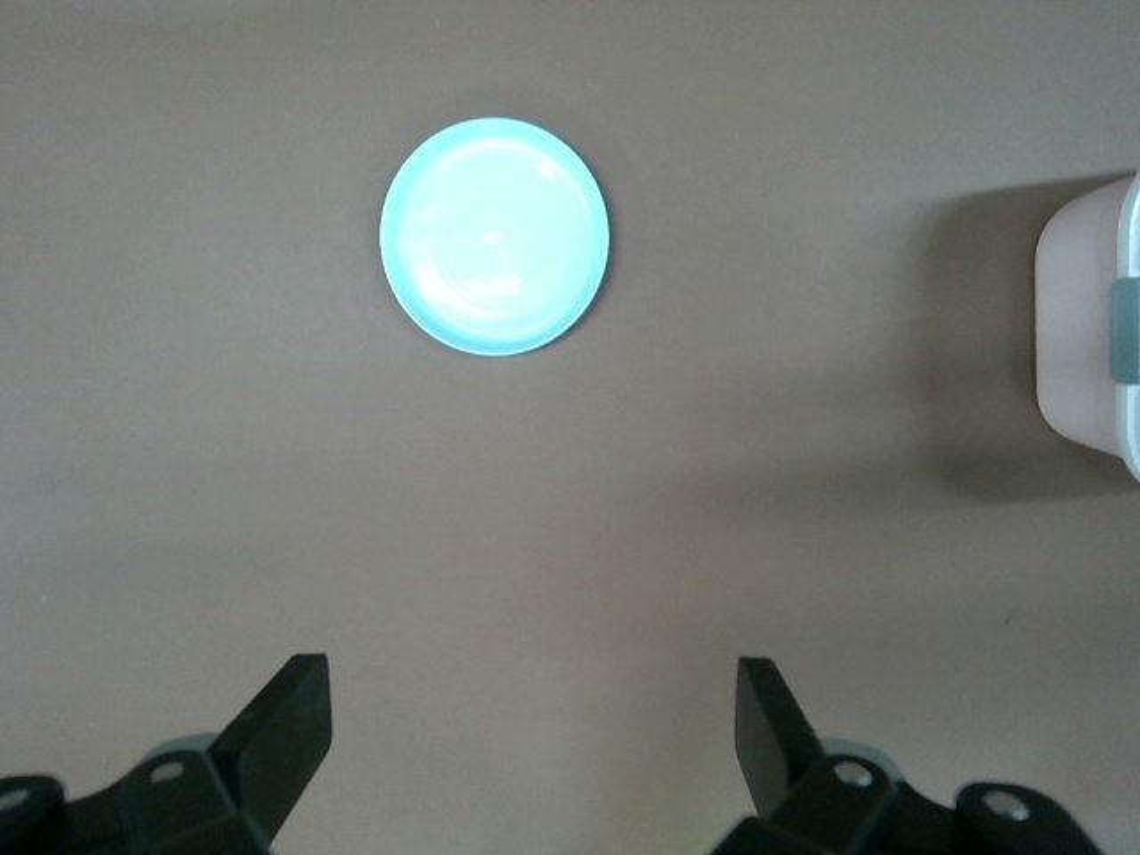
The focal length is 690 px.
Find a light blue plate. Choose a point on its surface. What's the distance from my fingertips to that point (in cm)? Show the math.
Where the fingertips would meet: pixel (532, 696), depth ~ 16.4 cm
Light blue plate: pixel (492, 218), depth ~ 56.1 cm
Forward = object depth - fingertip depth = 56.1 - 16.4 = 39.7 cm
Right of the fingertips ~ -5.7 cm
Down from the fingertips ~ -23.9 cm
Total distance = sqrt(forward**2 + right**2 + down**2) = sqrt(39.7**2 + (-5.7)**2 + (-23.9)**2) = 46.7 cm
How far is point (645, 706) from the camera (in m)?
0.628
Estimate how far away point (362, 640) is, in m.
0.632
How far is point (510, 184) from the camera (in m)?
0.555
